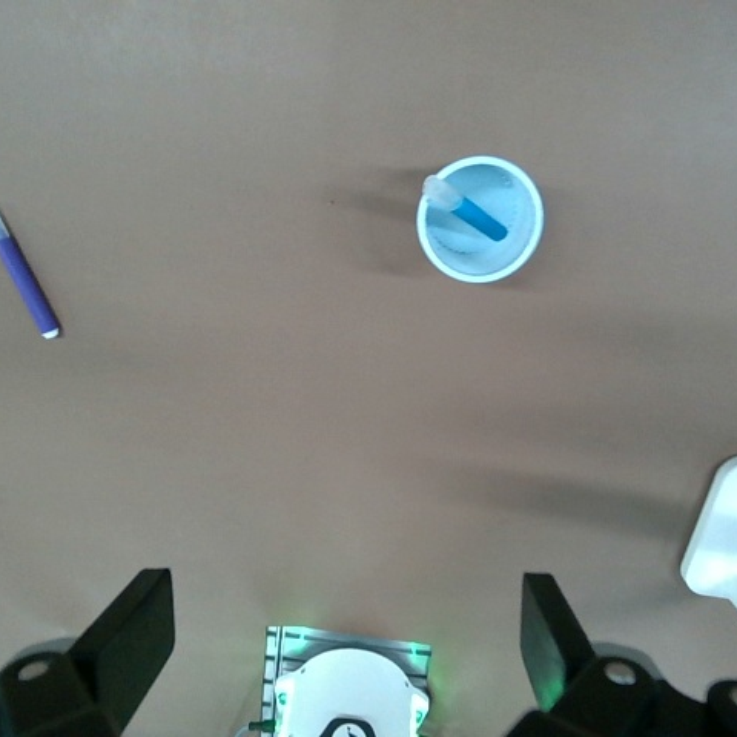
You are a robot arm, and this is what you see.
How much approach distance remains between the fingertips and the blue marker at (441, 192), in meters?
around 0.272 meters
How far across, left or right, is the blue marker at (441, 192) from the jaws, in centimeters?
right 4.8 centimeters
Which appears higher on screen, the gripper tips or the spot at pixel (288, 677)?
the gripper tips
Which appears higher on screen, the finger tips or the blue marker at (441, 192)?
the blue marker at (441, 192)
